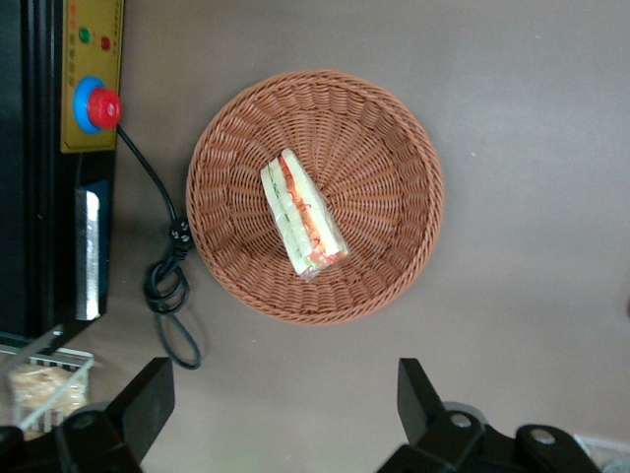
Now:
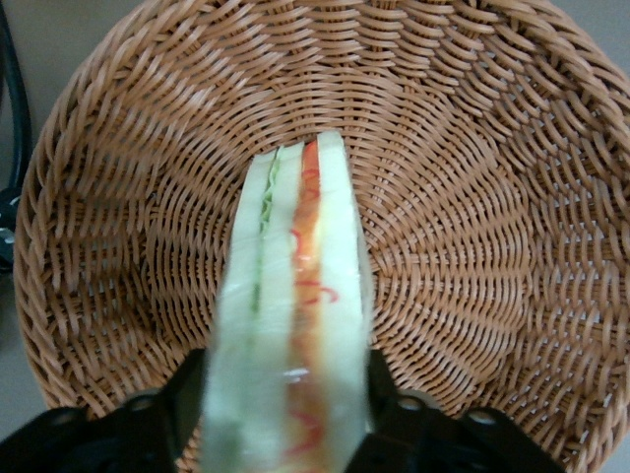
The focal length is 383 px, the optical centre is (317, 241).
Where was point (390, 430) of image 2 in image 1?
on the gripper
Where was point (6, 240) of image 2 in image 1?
[184, 240]
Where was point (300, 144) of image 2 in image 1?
[276, 158]
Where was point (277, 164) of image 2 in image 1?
[271, 170]
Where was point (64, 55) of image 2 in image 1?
[169, 158]
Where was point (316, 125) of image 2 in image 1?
[280, 146]
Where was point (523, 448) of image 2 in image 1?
on the gripper
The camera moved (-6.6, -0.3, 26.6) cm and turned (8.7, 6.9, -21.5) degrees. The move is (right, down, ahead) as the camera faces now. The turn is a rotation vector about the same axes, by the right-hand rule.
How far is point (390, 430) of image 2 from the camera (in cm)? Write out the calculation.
In image 1: it moves with the camera, so can't triangulate
Depth by eye ≈ 9.8 cm
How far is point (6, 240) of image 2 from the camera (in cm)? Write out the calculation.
In image 1: (184, 240)
Lens distortion: small
With the camera's turn undone = (184, 240) rotated by (-8.7, -6.9, 21.5) degrees = (130, 238)
Disparity in x = 130 - 6 = 124 px
Pixels from centre = 130 - 317 = -187 px
Depth = (focal length × move right - pixels from centre × move ahead) / disparity = (383 × (-6.6) - (-187) × 26.6) / 124 = (-2527.8 - (-4974.2)) / 124 = 2446.4 / 124 = 19.7 cm
